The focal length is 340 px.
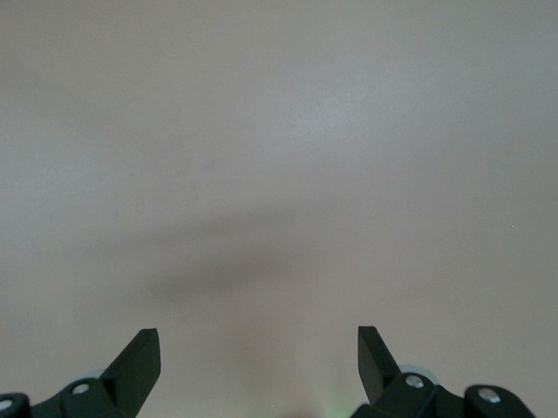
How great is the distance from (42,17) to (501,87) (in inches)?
32.54

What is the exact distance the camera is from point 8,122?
0.628 metres

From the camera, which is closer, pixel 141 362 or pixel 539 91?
pixel 141 362

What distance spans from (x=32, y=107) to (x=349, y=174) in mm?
602

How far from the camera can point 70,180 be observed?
0.641m

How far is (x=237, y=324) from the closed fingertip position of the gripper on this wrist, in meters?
0.545

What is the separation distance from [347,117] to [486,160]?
0.266 m

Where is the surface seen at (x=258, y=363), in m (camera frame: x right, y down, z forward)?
(-0.047, 0.314, 0.688)

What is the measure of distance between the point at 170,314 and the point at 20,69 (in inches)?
21.18

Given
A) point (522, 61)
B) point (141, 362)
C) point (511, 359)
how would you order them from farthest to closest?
point (511, 359)
point (522, 61)
point (141, 362)

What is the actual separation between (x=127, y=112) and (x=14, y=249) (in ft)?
1.188

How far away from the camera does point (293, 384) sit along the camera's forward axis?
69.3cm

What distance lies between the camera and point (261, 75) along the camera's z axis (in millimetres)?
601

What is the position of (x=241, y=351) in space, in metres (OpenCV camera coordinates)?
(-0.080, 0.288, 0.685)

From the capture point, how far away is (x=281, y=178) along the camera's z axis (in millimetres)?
629

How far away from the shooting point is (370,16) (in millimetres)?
580

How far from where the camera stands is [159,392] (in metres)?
0.706

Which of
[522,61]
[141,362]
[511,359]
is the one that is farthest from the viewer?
[511,359]

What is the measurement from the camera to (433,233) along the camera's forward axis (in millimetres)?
636

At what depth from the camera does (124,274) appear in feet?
2.187

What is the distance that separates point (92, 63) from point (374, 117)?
0.520m

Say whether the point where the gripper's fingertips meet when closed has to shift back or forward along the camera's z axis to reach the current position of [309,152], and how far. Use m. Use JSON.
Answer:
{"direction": "forward", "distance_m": 0.456}

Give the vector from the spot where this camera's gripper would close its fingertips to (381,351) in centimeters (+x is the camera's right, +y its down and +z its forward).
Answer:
(4.8, -0.7, -3.9)

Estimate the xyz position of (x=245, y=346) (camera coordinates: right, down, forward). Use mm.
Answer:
(-73, 276, 683)

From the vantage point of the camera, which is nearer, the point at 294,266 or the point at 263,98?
the point at 263,98

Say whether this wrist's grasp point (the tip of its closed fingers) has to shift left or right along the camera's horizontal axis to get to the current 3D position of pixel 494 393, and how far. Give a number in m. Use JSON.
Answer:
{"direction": "right", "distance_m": 0.070}

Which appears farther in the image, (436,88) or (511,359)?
(511,359)
